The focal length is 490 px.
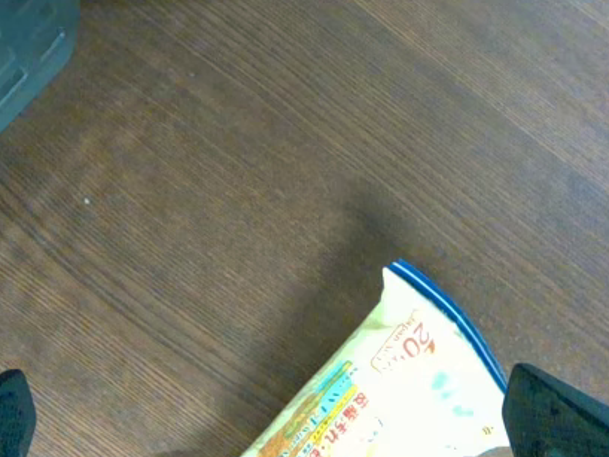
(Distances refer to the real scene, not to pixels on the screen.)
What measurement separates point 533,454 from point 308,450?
6.95 inches

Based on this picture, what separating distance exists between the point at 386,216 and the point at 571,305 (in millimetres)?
143

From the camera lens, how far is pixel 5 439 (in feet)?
0.270

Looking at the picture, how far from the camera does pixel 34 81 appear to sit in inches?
10.50

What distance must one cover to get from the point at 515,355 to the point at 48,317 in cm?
29.6

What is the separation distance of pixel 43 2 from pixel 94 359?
19.2 centimetres

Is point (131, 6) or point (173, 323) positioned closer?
point (173, 323)

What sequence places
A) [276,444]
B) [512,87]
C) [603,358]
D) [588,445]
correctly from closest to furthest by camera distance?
[588,445], [276,444], [603,358], [512,87]

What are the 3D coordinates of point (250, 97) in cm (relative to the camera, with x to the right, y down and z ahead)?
(-3.6, -8.8, 32.1)

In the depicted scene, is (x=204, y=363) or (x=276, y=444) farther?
(x=204, y=363)

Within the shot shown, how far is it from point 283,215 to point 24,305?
16.4 centimetres

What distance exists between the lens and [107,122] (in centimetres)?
29.8

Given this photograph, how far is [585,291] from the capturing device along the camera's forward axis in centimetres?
34.7

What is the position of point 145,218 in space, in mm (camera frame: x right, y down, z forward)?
(-99, -6, 293)

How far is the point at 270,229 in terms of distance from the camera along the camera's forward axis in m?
0.309

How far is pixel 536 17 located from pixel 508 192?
14.5 cm

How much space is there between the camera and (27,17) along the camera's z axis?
0.216m

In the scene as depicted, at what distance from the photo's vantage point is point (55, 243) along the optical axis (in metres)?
0.280

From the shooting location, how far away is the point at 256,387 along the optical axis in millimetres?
290

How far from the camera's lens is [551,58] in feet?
1.233

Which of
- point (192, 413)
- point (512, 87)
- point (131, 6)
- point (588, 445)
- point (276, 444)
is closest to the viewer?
point (588, 445)

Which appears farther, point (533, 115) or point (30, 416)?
point (533, 115)

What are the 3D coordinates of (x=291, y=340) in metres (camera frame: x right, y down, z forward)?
(-0.009, 0.069, 0.299)
